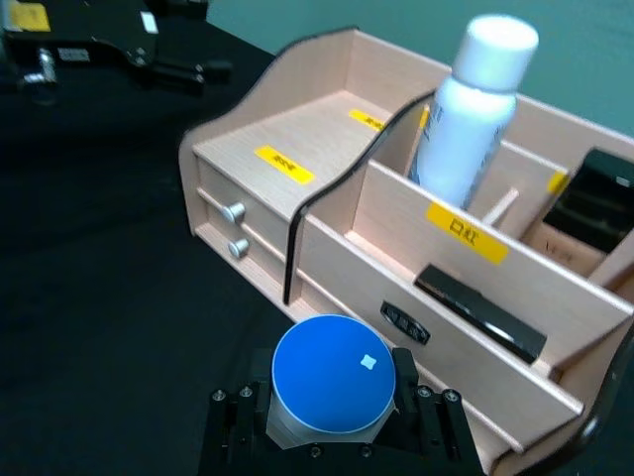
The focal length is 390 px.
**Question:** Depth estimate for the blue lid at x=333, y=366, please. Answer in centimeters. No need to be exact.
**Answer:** about 15 centimeters

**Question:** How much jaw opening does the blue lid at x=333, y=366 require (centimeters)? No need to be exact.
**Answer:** about 5 centimeters

